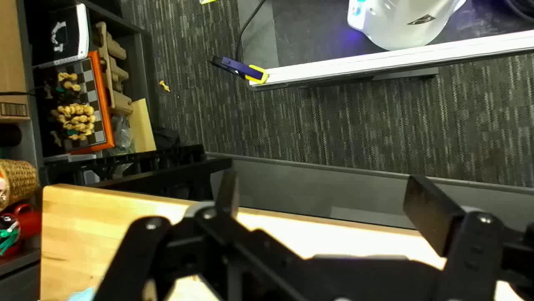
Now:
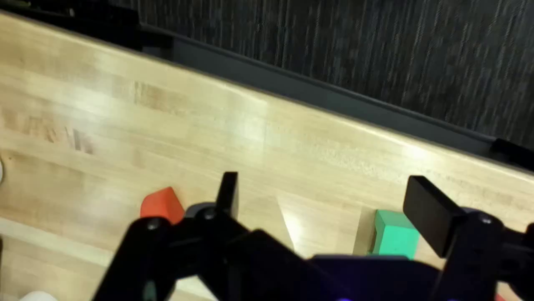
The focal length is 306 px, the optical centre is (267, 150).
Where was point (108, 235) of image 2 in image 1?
out of view
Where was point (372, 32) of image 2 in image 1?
[400, 119]
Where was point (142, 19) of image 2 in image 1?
[206, 149]
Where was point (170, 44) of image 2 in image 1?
[230, 164]
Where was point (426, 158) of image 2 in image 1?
hidden
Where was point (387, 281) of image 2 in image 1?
on the gripper
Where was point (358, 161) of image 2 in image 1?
hidden
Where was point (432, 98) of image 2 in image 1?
[478, 164]
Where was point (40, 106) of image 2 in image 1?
hidden
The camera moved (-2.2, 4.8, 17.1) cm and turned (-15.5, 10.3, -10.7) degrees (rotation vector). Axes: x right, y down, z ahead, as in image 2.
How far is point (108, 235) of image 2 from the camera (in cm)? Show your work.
Same point in image 1: out of view, so can't triangulate
Estimated depth ≈ 40.9 cm
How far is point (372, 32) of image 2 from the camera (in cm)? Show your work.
Same point in image 1: (400, 119)
Lens distortion: small
Without the rotation = (400, 119) rotated by (15.5, -10.3, 10.7) degrees = (355, 57)
Shift in y = 57 - 32 = 25 px
Pixels from centre = 57 - 150 = -93 px
Depth = (focal length · move down - pixels from centre · move ahead) / shift = (306 · 4.8 - (-93) · 17.1) / 25 = (1468.8 - (-1590.3)) / 25 = 3059.1 / 25 = 122.4 cm
